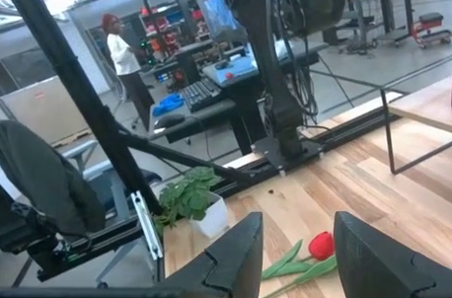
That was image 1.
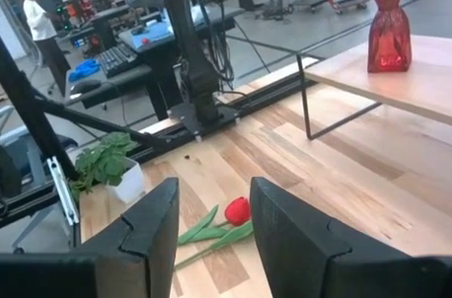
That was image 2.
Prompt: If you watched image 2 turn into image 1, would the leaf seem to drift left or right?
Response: right

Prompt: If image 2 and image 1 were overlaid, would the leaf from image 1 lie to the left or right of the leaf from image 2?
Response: right

